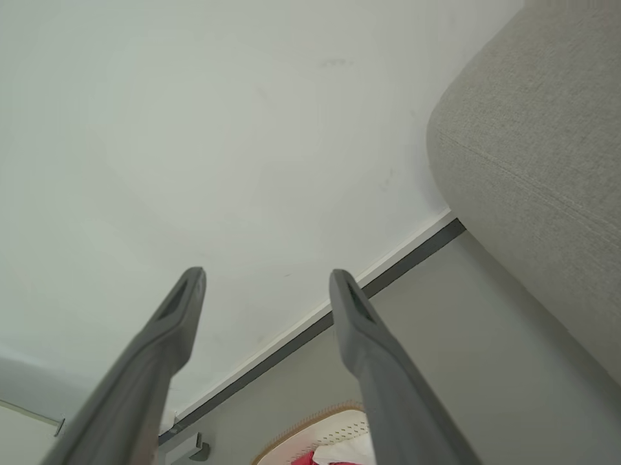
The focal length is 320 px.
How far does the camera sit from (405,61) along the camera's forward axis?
0.522 meters

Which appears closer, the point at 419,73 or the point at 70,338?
the point at 419,73

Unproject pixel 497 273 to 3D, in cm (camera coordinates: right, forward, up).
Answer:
(33.0, 59.3, -7.4)

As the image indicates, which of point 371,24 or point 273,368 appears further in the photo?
point 273,368

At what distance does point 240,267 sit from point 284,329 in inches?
9.02

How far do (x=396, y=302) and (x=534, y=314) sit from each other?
256 mm

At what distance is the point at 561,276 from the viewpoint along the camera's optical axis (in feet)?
0.820

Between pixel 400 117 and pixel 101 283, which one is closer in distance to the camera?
pixel 400 117

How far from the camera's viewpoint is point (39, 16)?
16.20 inches

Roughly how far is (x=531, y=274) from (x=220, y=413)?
2.976 ft

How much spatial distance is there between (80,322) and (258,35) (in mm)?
739

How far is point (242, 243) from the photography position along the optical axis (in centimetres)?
64.7

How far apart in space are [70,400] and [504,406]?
1.116 metres

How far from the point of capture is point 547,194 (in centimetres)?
25.3

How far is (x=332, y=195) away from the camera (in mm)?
621

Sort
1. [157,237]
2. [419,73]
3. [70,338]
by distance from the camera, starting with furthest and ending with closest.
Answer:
[70,338] → [157,237] → [419,73]

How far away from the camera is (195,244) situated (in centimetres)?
63.3

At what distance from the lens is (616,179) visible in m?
0.209

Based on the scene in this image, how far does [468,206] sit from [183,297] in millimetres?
357

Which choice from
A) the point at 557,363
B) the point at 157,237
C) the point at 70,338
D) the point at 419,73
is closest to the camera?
the point at 557,363

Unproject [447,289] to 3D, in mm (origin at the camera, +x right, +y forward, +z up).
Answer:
(265, 644, -112)

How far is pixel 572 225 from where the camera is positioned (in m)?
0.232

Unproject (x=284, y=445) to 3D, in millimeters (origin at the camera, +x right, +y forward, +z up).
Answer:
(-43, 505, -363)
